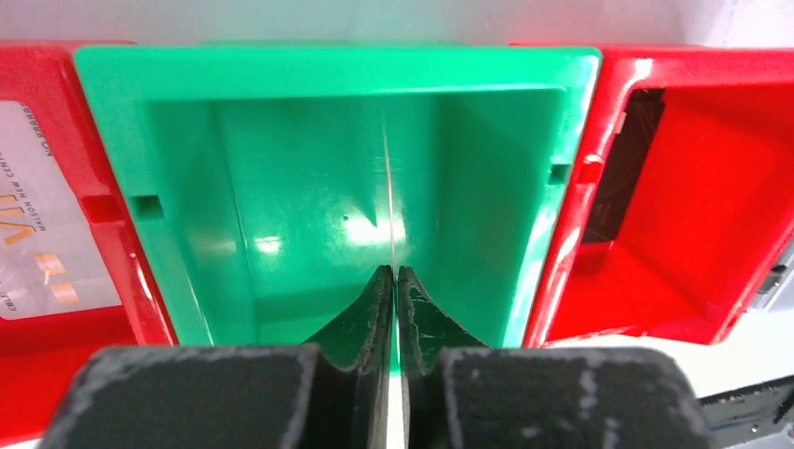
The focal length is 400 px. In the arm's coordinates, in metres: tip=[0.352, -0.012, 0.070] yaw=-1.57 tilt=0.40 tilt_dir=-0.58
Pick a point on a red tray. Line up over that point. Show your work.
Red tray: at (51, 339)
Where the gripper would land: (368, 202)
Gap right in the picture ≈ -0.157 m
Gap up in the picture ≈ -0.051 m
Picture right, in the arm's axes = (cos(yaw), sin(yaw)) = (cos(-1.57), sin(-1.57)) = (0.001, -1.000)
Picture up, in the arm's axes = (-sin(yaw), cos(yaw)) = (1.000, 0.001)
Move = gap right × picture right + gap up × picture up = -0.157 × (0.001, -1.000) + (-0.051) × (1.000, 0.001) = (-0.051, 0.157) m
New position = tip + move = (0.352, -0.012) + (-0.051, 0.157) = (0.301, 0.145) m
Distance to move = √((-0.051)² + 0.157²) = 0.165 m
Lined up to begin with (within 0.02 m)? 0.165 ≥ 0.02, so no
